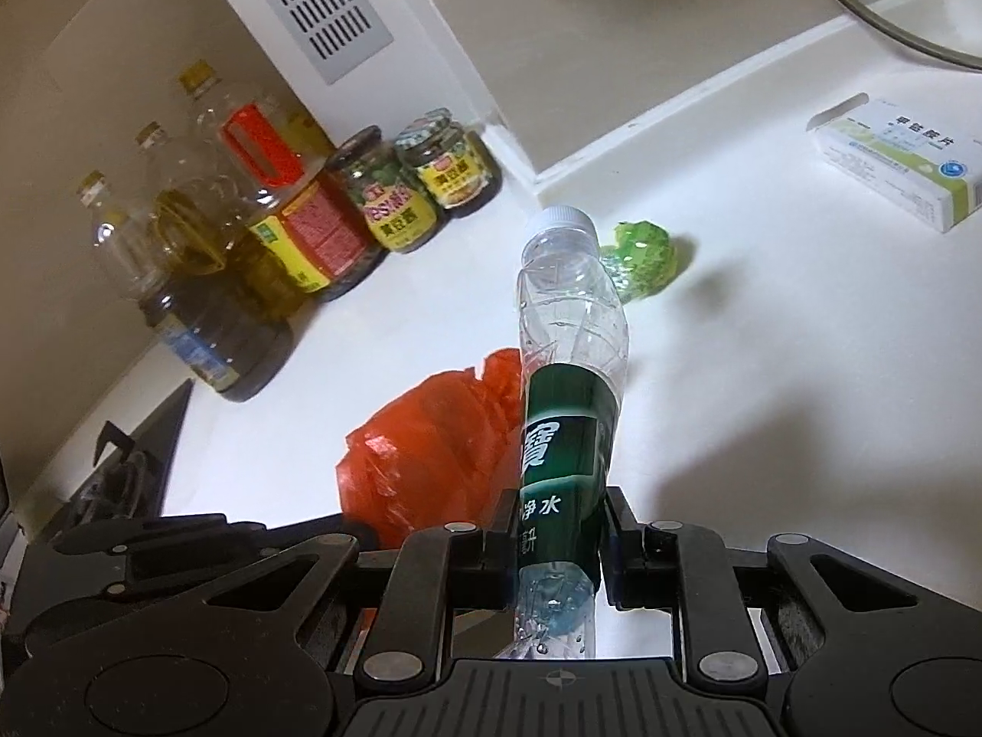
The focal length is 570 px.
Q: I'd like the distance from the camera to the green label at pixel (571, 406).
A: 131 mm.
Q: What distance separates the orange bag from the camera?
A: 240 mm.
Q: Not the length, the width: how wide is the green label at pixel (571, 406)?
A: 19 mm.
Q: Find the distance between the green label at pixel (571, 406) and the orange bag at pixel (435, 457).
A: 125 mm.
